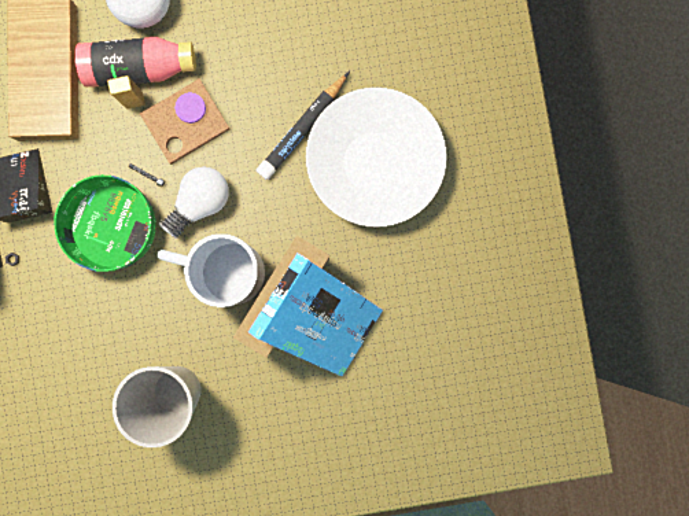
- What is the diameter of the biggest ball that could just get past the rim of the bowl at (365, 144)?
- 14.4 centimeters
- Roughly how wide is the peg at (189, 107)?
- 3.2 centimeters
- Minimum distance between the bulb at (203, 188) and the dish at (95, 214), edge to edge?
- 0.6 centimeters
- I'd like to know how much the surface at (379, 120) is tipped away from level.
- 39 degrees
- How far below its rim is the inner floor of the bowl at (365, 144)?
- 3.3 centimeters
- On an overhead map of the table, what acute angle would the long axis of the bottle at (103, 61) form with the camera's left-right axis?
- 5 degrees
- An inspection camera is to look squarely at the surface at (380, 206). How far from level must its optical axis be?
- 51 degrees
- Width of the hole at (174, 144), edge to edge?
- 1.8 centimeters
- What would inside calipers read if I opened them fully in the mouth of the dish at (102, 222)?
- 9.7 centimeters
